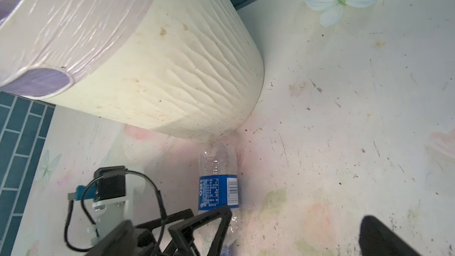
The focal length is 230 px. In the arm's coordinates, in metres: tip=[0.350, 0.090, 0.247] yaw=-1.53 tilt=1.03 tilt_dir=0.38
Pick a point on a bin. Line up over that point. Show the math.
Bin: pixel (161, 57)
Where the gripper would land: (337, 225)
Error right in the image ≈ -0.104 m
Error up in the image ≈ 0.137 m
Image right, in the arm's axes = (cos(yaw), sin(yaw)) = (cos(-1.53), sin(-1.53)) = (0.041, -0.999)
Image up, in the arm's axes = (-sin(yaw), cos(yaw)) = (0.999, 0.041)
Move = error right × image right + error up × image up = -0.104 × (0.041, -0.999) + 0.137 × (0.999, 0.041) = (0.133, 0.110) m
Goal = tip + move = (0.350, 0.090) + (0.133, 0.110) = (0.483, 0.200) m
Distance to move = √(0.133² + 0.110²) = 0.173 m
Lined up already (within 0.02 m)? 0.173 ≥ 0.02, so no
